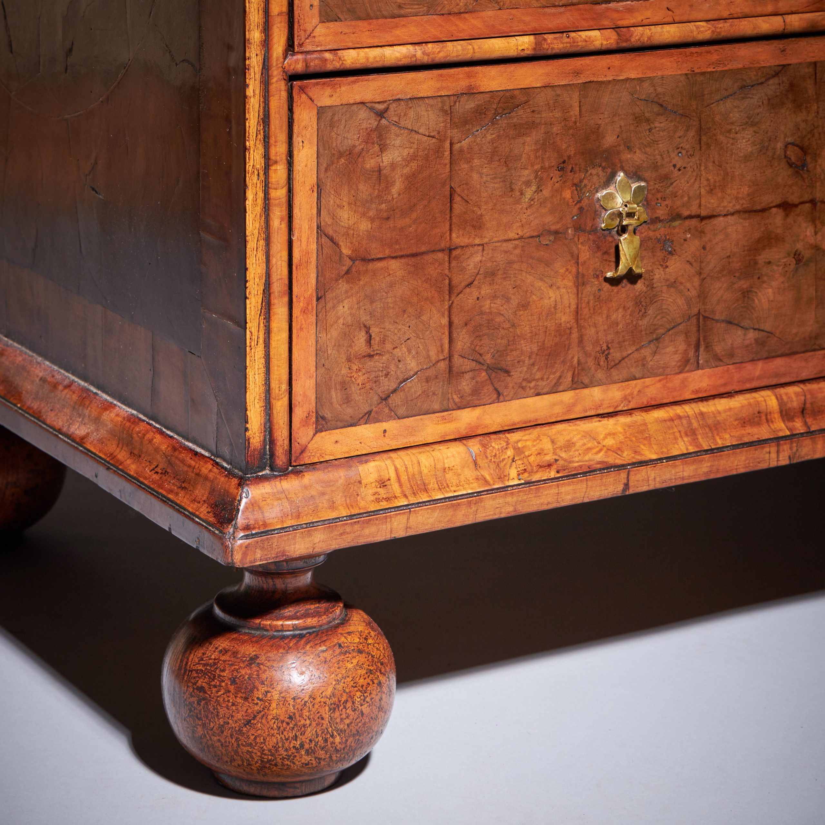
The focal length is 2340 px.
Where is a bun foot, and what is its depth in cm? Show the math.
Pixel: (279, 683)
Edges: (190, 752), (364, 614)
Apparent span = √((364 − 190)² + (752 − 614)²) = 222 px
Physical span ≈ 12.4 cm
Depth = focal length × physical span / apparent span = 2340 × 12.4 / 222 = 130.7 cm
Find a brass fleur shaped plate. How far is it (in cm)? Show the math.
Pixel: (625, 222)
Edges: (623, 171), (626, 274)
Apparent span = √((626 − 623)² + (274 − 171)²) = 103 px
Physical span ≈ 5.8 cm
Depth = focal length × physical span / apparent span = 2340 × 5.8 / 103 = 131.8 cm
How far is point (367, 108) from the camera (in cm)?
123.4
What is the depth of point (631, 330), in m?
1.352
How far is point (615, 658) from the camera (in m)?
1.512
